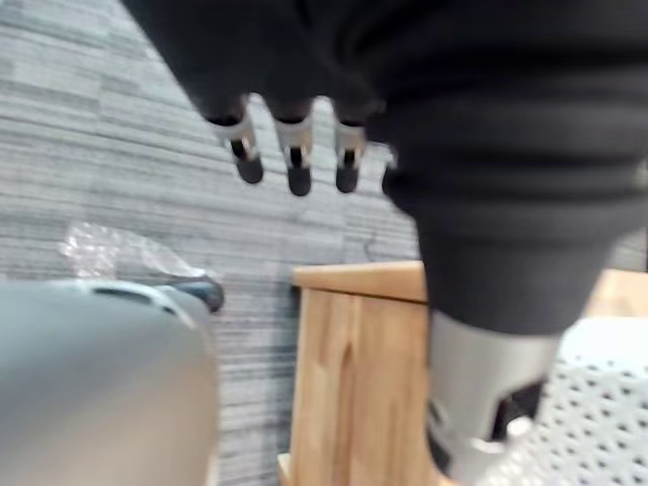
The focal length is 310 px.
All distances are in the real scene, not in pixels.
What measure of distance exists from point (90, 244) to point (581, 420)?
0.63 meters

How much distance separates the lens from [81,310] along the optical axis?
0.486ft

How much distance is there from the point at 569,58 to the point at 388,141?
30 millimetres

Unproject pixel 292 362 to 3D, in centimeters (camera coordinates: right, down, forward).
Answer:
(-7.7, 21.9, 58.6)

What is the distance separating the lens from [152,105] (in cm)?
52.5

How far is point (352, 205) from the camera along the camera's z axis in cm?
65.6

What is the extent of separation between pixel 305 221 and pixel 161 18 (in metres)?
0.55

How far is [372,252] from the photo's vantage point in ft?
2.19

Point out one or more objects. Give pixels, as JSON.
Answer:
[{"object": "basket", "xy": [598, 425]}]

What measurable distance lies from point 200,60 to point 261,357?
55.6cm

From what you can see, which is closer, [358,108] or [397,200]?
[397,200]

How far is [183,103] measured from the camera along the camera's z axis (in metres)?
0.54

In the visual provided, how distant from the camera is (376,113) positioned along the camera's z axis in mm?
62

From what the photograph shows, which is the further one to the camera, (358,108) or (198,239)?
(198,239)

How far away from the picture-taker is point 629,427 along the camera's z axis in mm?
175

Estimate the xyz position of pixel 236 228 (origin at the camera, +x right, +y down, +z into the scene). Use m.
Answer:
(-0.176, -0.039, 0.563)

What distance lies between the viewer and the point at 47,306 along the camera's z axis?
139mm
